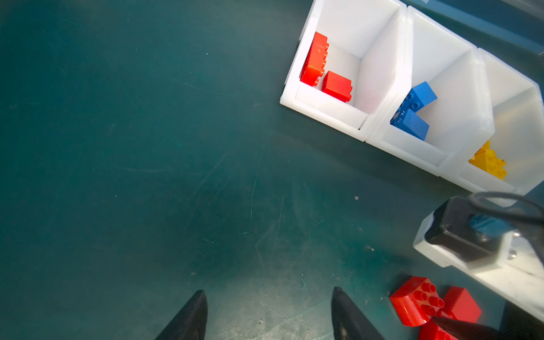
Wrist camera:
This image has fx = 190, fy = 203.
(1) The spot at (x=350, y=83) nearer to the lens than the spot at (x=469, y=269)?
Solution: No
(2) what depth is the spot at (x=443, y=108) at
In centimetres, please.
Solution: 27.4 cm
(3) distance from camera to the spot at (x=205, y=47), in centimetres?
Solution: 25.3 cm
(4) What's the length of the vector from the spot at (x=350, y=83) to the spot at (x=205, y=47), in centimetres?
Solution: 20.6 cm
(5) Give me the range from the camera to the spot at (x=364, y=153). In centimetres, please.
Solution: 26.6 cm
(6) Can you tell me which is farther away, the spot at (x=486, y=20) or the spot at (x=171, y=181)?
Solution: The spot at (x=486, y=20)
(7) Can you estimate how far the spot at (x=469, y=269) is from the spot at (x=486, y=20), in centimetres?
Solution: 65.0 cm
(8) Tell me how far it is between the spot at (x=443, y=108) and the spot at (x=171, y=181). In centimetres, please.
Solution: 37.4 cm
